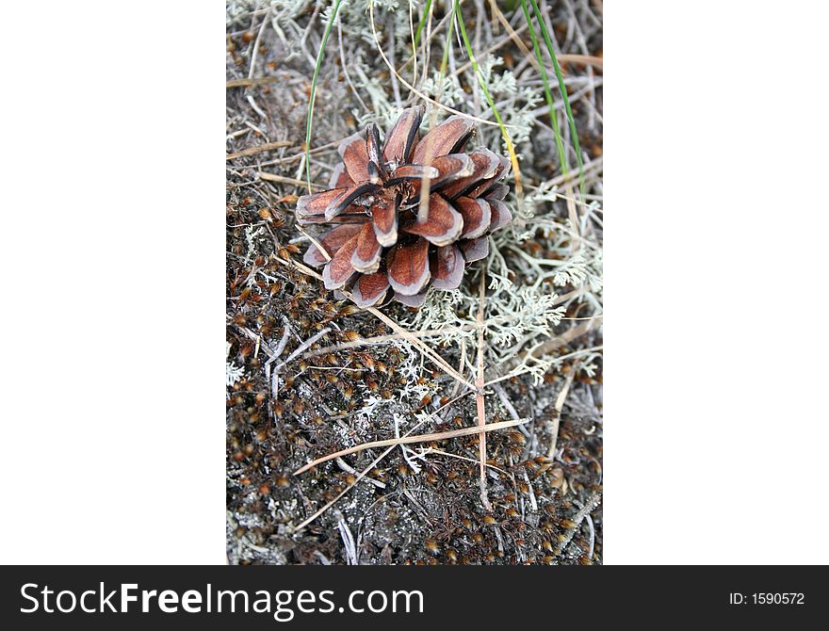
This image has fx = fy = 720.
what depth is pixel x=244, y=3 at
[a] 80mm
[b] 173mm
b
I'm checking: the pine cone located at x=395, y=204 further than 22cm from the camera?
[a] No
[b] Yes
a
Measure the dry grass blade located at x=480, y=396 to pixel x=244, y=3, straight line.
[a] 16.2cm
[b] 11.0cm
b
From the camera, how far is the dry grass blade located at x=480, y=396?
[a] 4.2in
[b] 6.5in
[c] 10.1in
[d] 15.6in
b
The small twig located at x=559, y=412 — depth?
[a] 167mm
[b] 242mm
a
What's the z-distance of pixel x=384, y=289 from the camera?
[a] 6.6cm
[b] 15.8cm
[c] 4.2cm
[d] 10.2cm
b
